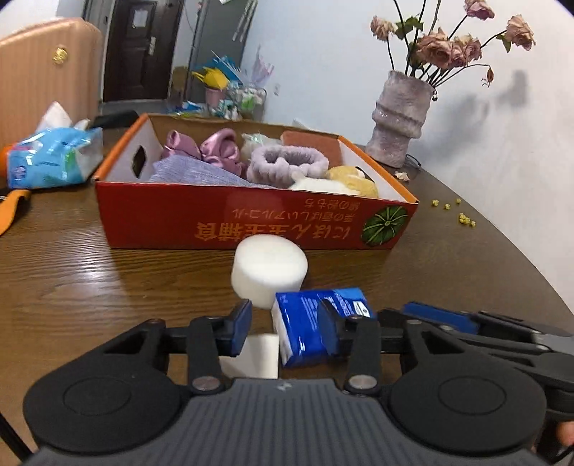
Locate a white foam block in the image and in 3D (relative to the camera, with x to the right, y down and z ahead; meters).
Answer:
(258,355), at (-0.016, 0.072, 0.154)

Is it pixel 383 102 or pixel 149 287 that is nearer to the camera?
pixel 149 287

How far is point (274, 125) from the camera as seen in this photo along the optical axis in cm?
40.2

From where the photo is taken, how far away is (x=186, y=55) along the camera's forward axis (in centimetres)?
338.8

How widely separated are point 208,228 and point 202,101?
2895 millimetres

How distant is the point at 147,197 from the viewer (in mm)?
190

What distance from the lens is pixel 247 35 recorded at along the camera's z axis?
2252mm

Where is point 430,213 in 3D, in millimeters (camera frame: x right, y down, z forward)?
(275, -49, 457)

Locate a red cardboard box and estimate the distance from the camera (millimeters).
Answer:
(230, 222), 230 millimeters

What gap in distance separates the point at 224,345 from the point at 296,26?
196.6cm

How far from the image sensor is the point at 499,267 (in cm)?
37.1

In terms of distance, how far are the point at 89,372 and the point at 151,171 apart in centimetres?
30.5

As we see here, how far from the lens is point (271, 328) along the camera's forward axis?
195 mm

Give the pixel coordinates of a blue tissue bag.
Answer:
(54, 158)

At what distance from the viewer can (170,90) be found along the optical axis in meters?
3.54

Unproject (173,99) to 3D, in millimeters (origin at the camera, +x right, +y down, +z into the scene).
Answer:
(-1760, -2178, 3527)

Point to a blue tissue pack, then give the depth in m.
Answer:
[309, 326], 0.174 m

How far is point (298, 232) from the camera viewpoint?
0.854 feet

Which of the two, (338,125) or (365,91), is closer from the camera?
(365,91)

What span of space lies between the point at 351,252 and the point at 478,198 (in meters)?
0.56

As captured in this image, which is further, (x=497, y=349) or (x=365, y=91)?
(x=365, y=91)

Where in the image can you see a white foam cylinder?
[269,269]
